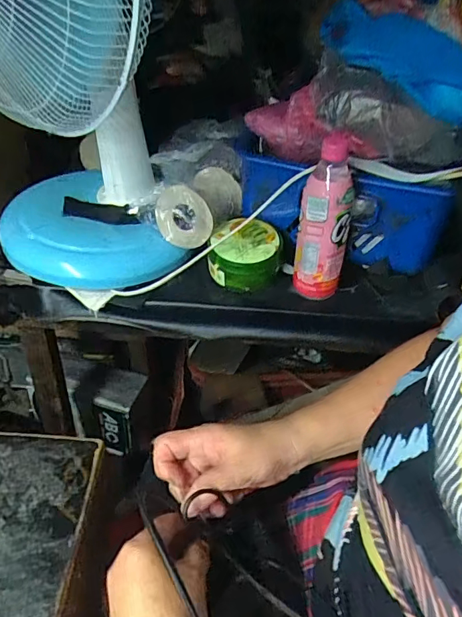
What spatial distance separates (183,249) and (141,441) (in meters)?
0.55

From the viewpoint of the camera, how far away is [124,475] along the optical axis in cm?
106.0

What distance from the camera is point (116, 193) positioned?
70.2 centimetres

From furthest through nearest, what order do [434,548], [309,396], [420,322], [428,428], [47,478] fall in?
[309,396] → [420,322] → [47,478] → [428,428] → [434,548]

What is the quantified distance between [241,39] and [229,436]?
3.993ft

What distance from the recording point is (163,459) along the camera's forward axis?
0.38 metres

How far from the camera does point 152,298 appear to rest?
0.63 metres

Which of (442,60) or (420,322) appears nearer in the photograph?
(442,60)

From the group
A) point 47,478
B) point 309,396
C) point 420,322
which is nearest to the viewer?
point 47,478

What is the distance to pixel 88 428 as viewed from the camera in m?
0.97

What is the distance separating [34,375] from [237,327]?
14.75 inches

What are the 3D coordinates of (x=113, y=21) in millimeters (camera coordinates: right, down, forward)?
(-94, -229, 372)

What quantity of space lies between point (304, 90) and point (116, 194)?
0.31 meters

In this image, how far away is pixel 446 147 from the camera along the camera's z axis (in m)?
0.56

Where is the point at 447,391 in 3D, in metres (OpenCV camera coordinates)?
(0.120, 0.046, 0.259)

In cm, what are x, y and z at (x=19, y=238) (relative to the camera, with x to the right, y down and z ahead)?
(-29.0, -9.6, 63.9)

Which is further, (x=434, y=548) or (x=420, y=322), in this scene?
(x=420, y=322)

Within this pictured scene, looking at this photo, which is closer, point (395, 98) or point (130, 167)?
point (395, 98)

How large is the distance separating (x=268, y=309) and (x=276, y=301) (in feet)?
0.06

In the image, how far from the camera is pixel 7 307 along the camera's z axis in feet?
2.19

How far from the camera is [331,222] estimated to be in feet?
1.81

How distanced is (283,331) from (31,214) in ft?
1.29

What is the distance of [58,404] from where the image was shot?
0.81m
